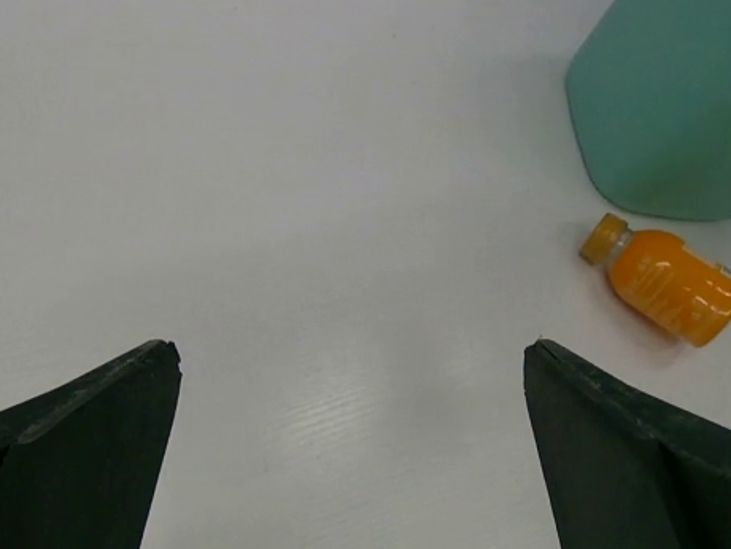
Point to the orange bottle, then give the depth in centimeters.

<668, 282>, 45 centimeters

